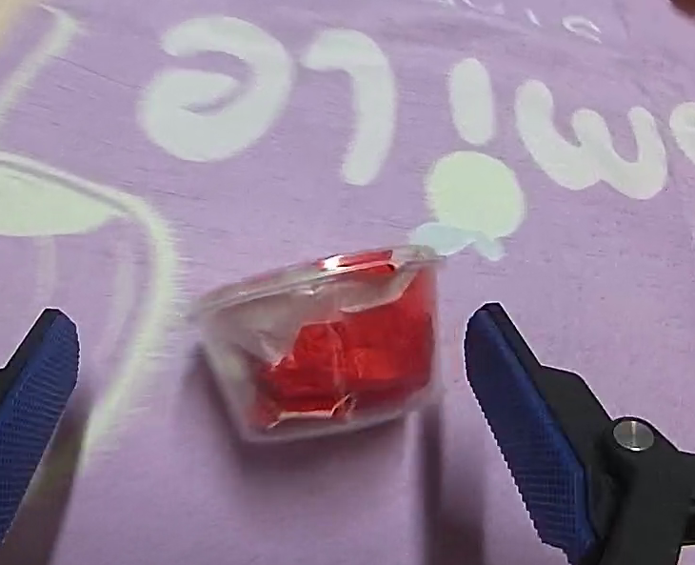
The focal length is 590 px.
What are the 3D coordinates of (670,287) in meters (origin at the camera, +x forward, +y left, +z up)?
(0.167, -0.103, -0.006)

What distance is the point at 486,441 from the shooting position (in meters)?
0.14

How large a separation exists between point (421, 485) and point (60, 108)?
15.7 centimetres

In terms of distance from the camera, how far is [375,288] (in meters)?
0.11

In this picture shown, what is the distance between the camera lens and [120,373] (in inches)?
5.49

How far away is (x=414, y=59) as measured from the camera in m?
0.20

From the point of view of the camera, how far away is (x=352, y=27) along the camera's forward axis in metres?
0.20

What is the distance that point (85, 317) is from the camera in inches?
5.64

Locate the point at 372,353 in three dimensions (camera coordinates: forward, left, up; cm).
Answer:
(10.9, -0.5, -1.3)

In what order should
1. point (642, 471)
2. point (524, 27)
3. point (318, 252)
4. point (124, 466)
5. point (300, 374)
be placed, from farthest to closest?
point (524, 27), point (318, 252), point (124, 466), point (300, 374), point (642, 471)

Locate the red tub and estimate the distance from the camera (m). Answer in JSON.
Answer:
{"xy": [327, 353], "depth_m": 0.107}

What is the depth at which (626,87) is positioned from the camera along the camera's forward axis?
0.21 metres

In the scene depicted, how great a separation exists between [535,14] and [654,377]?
155mm

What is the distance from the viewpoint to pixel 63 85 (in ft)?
0.57

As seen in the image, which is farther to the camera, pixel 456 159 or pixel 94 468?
pixel 456 159

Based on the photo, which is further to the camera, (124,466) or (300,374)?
(124,466)

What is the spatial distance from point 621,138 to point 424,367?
0.13 m

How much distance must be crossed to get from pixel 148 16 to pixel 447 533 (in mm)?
197
